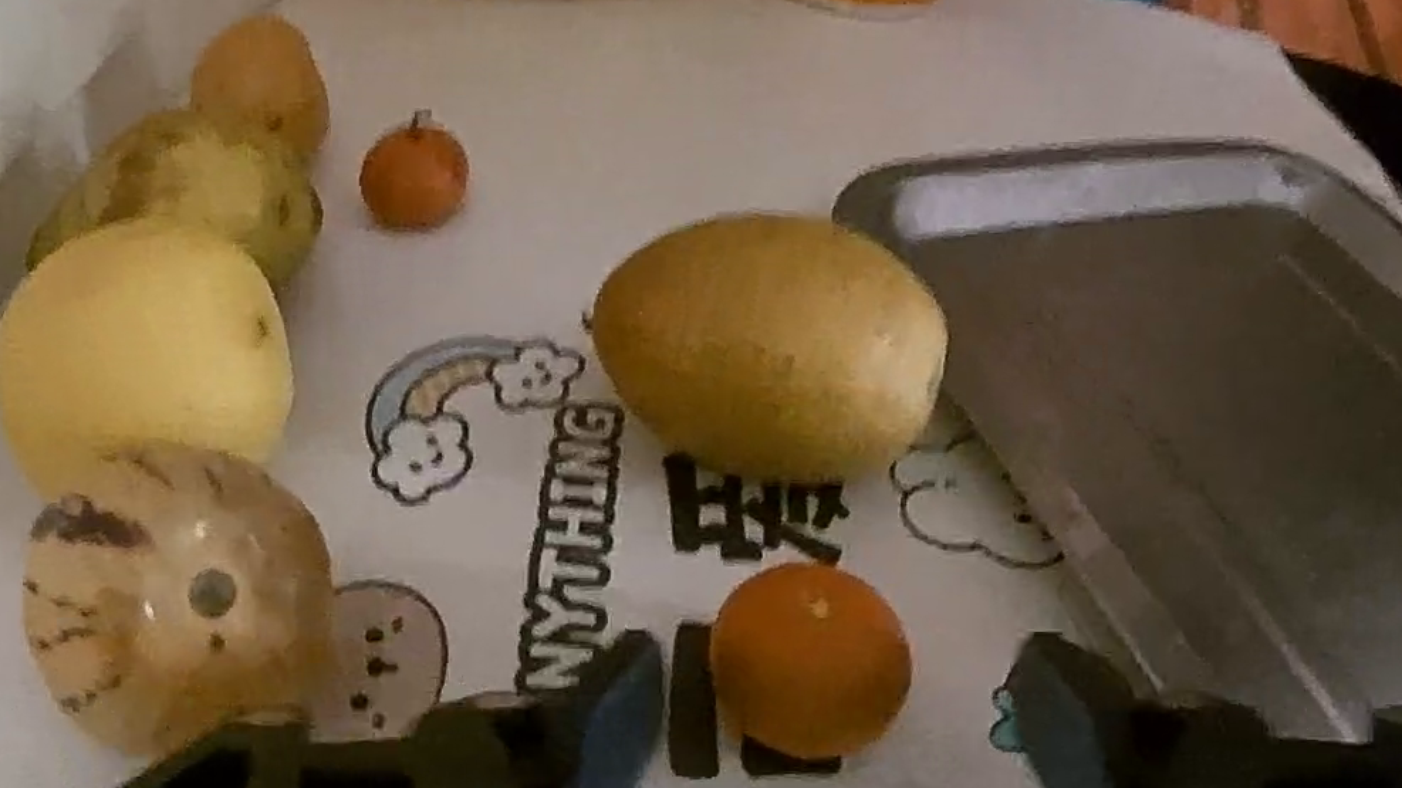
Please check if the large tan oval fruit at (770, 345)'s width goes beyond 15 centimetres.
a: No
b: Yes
a
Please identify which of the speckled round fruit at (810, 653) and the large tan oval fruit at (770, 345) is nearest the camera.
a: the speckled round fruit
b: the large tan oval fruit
a
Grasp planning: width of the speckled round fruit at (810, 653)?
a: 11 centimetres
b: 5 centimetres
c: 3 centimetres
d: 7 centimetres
c
